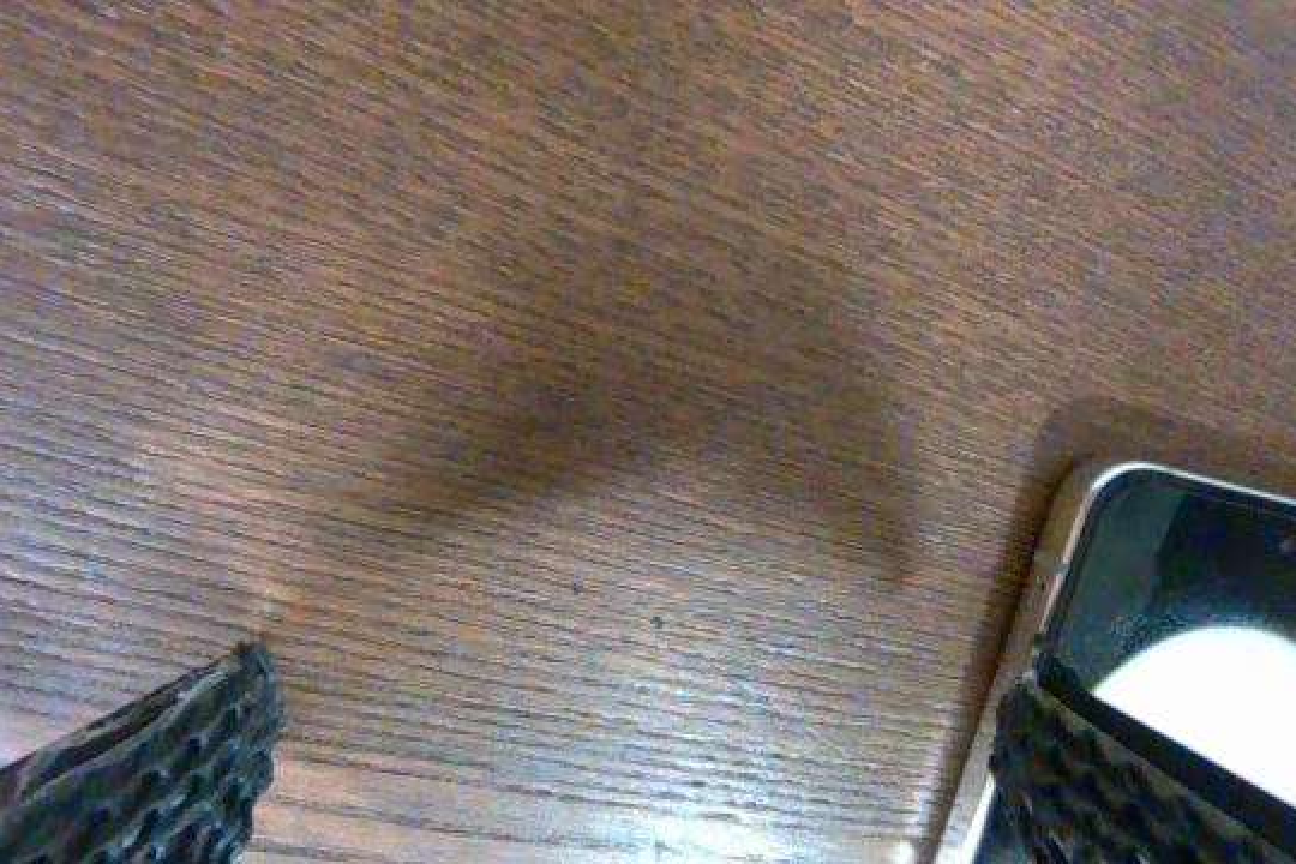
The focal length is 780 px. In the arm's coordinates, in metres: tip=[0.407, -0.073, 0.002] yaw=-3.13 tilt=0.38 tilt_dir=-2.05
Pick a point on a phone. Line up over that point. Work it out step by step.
Phone: pixel (1218, 610)
Going straight down, the gripper lands at: (627, 666)
Offset right in the image: about 0.092 m
Offset up in the image: about 0.004 m
Image right, in the arm's axes = (cos(yaw), sin(yaw)) = (cos(-3.13), sin(-3.13)) = (-1.000, -0.012)
Image up, in the arm's axes = (-sin(yaw), cos(yaw)) = (0.012, -1.000)
Move = offset right * image right + offset up * image up = 0.092 * (-1.000, -0.012) + 0.004 * (0.012, -1.000) = (-0.092, -0.005) m
Target = tip + move = (0.407, -0.073) + (-0.092, -0.005) = (0.315, -0.078) m
Length of the move = sqrt((-0.092)^2 + (-0.005)^2) = 0.092 m
Already lined up (within 0.02 m)? 0.092 >= 0.02, so no
